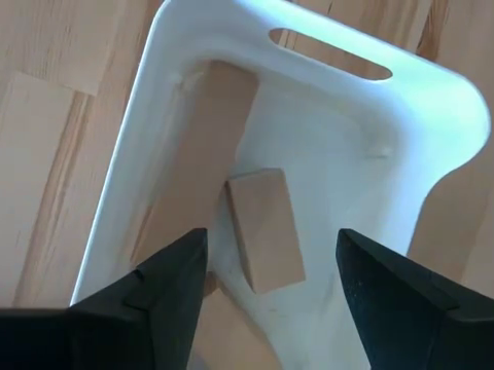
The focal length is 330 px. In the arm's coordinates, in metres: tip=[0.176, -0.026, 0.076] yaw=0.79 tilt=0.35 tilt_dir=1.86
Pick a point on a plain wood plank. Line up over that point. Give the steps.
Plain wood plank: at (257, 190)
Where the gripper would land: (245, 219)
Gap right in the image: about 0.006 m
Gap up in the image: about 0.015 m
Image right, in the arm's axes = (cos(yaw), sin(yaw)) = (cos(0.79), sin(0.79)) = (0.704, 0.710)
Image up, in the arm's axes = (-sin(yaw), cos(yaw)) = (-0.710, 0.704)
Move = gap right * image right + gap up * image up = 0.006 * (0.704, 0.710) + 0.015 * (-0.710, 0.704) = (-0.006, 0.015) m
Target = tip + move = (0.176, -0.026) + (-0.006, 0.015) = (0.170, -0.011) m
Distance to move = sqrt((-0.006)^2 + 0.015^2) = 0.016 m
Lined up before the move (within 0.02 m)? 0.016 < 0.02, so yes
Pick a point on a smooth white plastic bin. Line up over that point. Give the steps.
Smooth white plastic bin: at (364, 139)
Where the gripper would land: (245, 219)
Gap right in the image: about 0.082 m
Gap up in the image: about 0.046 m
Image right, in the arm's axes = (cos(yaw), sin(yaw)) = (cos(0.79), sin(0.79)) = (0.704, 0.710)
Image up, in the arm's axes = (-sin(yaw), cos(yaw)) = (-0.710, 0.704)
Move = gap right * image right + gap up * image up = 0.082 * (0.704, 0.710) + 0.046 * (-0.710, 0.704) = (0.025, 0.091) m
Target = tip + move = (0.176, -0.026) + (0.025, 0.091) = (0.201, 0.065) m
Distance to move = sqrt(0.025^2 + 0.091^2) = 0.094 m
Lined up before the move (within 0.02 m)? 0.094 >= 0.02, so no
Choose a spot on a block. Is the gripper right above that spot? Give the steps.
Block: at (232, 345)
Where the gripper would land: (245, 219)
Gap right in the image: about -0.007 m
Gap up in the image: about -0.066 m
Image right, in the arm's axes = (cos(yaw), sin(yaw)) = (cos(0.79), sin(0.79)) = (0.704, 0.710)
Image up, in the arm's axes = (-sin(yaw), cos(yaw)) = (-0.710, 0.704)
Move = gap right * image right + gap up * image up = -0.007 * (0.704, 0.710) + (-0.066) * (-0.710, 0.704) = (0.042, -0.051) m
Target = tip + move = (0.176, -0.026) + (0.042, -0.051) = (0.218, -0.077) m
Distance to move = sqrt(0.042^2 + (-0.051)^2) = 0.066 m
Lined up (within 0.02 m)? 0.066 >= 0.02, so no
